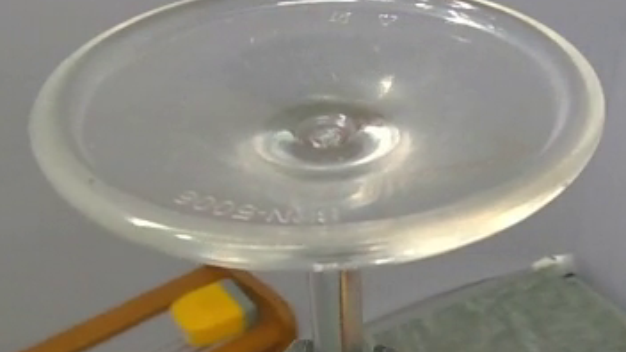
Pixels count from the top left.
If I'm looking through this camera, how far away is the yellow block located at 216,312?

49.8 centimetres

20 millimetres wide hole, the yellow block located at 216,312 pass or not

no

